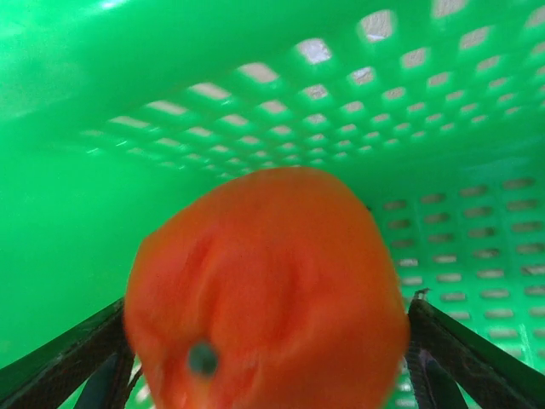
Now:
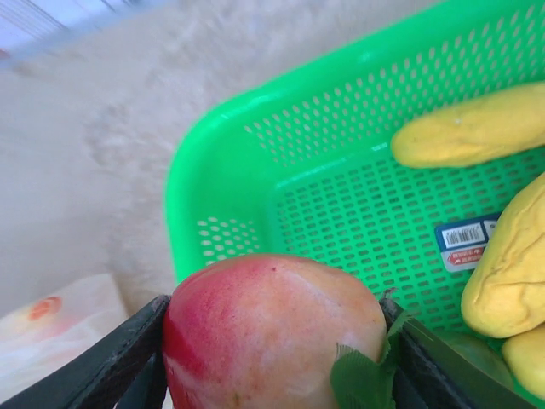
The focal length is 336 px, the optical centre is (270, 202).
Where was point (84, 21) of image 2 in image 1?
out of view
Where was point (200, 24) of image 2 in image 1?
out of view
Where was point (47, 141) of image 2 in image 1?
out of view
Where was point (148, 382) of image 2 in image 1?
on the gripper
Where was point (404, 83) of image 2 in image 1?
out of view
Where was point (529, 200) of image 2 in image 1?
out of view
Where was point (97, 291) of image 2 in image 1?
out of view
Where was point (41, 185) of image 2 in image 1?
out of view
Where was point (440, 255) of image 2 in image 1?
out of view
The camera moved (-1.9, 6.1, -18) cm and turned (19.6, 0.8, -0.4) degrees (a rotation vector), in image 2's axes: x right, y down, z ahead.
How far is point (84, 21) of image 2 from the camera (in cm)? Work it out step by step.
In image 1: out of view, so can't triangulate
Estimated depth ≈ 46.5 cm
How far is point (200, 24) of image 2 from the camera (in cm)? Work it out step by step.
In image 1: out of view, so can't triangulate
Estimated depth ≈ 37.2 cm
